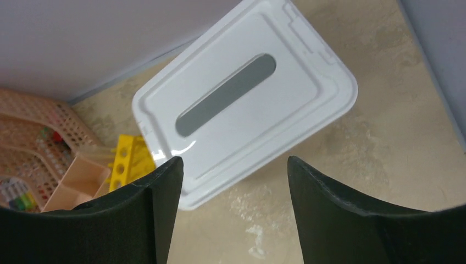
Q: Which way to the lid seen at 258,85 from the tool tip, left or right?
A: Right.
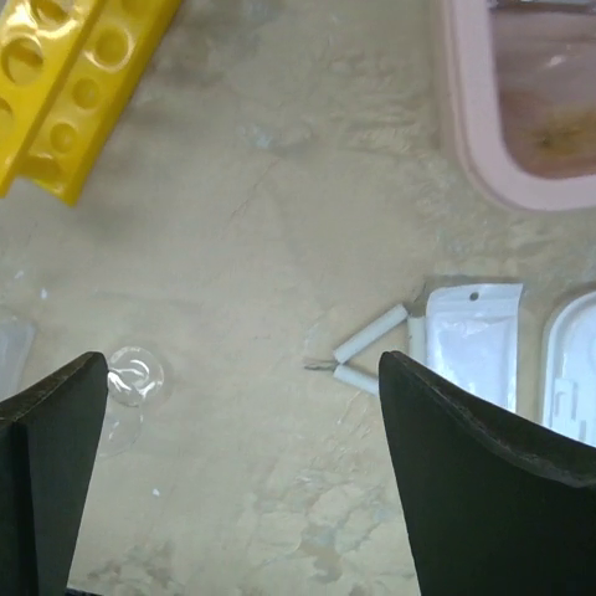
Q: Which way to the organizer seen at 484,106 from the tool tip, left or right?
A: Right.
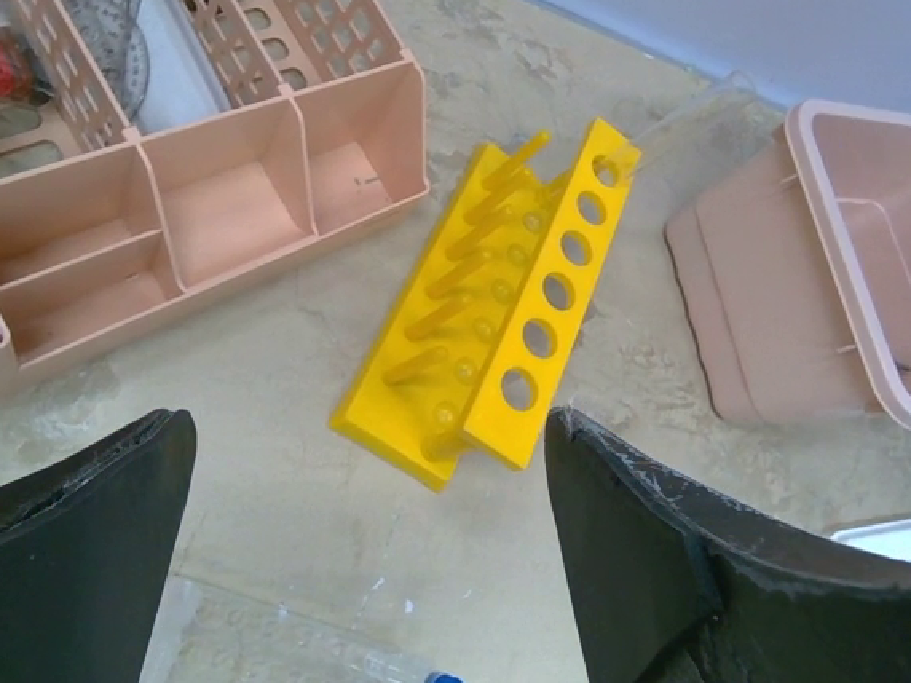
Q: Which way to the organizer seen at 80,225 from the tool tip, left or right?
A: Left.
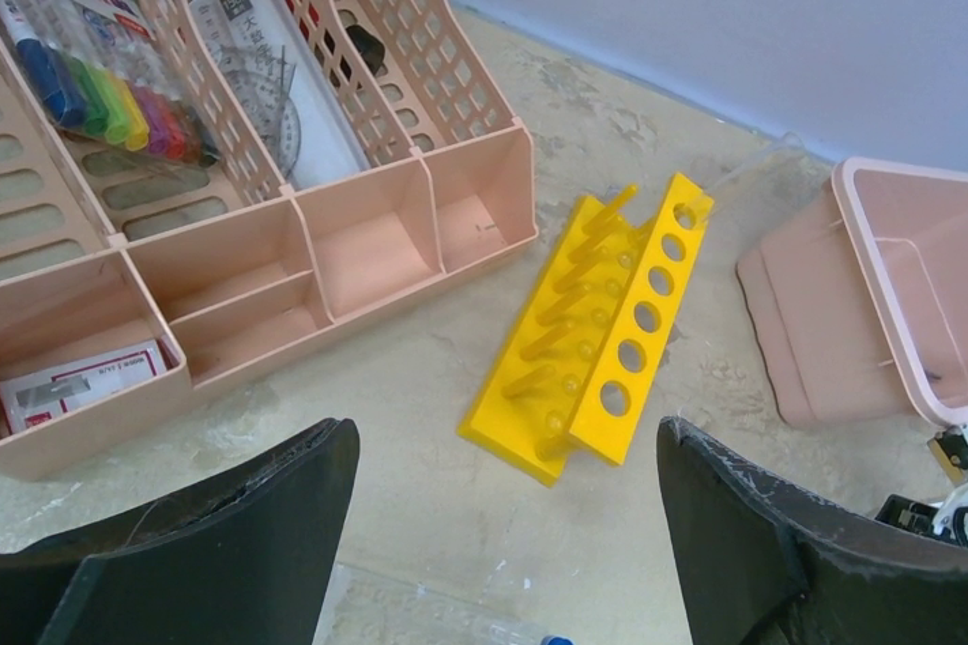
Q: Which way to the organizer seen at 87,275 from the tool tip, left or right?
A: Left.
